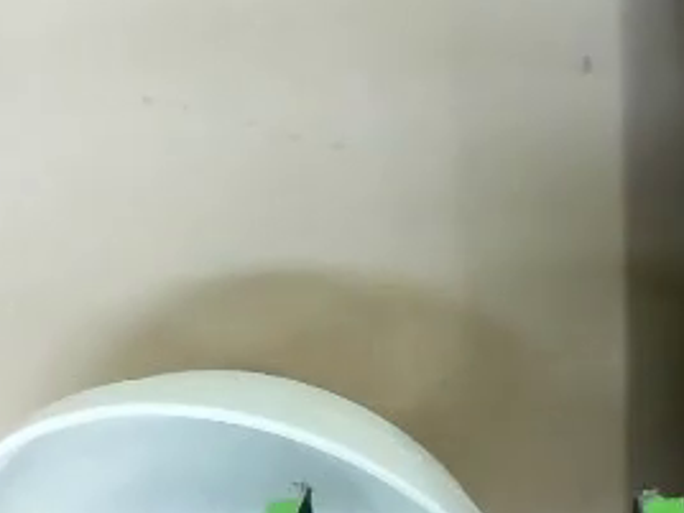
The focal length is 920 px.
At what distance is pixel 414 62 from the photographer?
156 mm

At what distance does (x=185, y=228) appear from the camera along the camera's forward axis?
172 millimetres

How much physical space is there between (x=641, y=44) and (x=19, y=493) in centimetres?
13.9

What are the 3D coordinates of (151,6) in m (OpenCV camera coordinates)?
(-0.035, -0.045, 0.161)

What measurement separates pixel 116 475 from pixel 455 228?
0.083m

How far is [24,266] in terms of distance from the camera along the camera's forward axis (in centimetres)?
18.0

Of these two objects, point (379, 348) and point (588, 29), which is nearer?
point (588, 29)

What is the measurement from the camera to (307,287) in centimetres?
17.2

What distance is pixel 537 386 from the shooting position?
0.170 m

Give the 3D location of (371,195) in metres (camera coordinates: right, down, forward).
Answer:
(0.005, -0.011, 0.164)

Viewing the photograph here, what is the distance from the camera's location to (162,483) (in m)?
0.182

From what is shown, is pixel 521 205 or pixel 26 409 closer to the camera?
pixel 521 205

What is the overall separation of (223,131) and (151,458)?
6.6 cm

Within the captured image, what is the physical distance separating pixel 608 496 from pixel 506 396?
3.0 cm

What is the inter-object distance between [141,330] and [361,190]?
0.053m

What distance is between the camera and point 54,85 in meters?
0.168

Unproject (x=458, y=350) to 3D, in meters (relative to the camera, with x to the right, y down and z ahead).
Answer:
(0.021, 0.018, 0.170)

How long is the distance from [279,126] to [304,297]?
32 mm

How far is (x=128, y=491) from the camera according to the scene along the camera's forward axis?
182mm

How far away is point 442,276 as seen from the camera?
167mm

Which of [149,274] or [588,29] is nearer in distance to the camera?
[588,29]
